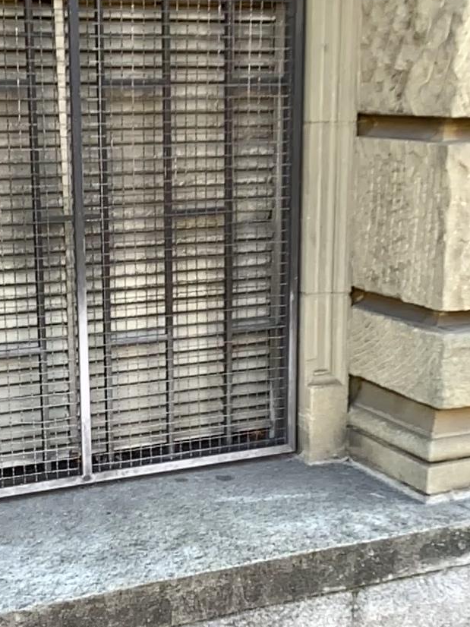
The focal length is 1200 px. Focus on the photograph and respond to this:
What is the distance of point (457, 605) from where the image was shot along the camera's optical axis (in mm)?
3277

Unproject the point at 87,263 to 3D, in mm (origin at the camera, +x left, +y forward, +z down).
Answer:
(423, 3437, -142)

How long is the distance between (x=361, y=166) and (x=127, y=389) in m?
0.94

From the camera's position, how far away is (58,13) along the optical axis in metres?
3.24

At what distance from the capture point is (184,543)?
10.0ft

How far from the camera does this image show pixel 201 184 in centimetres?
355

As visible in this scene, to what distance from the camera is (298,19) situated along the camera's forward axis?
3459 millimetres

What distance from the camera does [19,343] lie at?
3.39m

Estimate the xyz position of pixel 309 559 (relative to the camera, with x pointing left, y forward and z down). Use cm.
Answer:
(-19, 305, 63)

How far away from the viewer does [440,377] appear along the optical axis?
131 inches

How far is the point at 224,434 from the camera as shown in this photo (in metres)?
3.74

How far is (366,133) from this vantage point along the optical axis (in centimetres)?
342

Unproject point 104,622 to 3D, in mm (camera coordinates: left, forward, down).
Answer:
(310, 2825, 735)
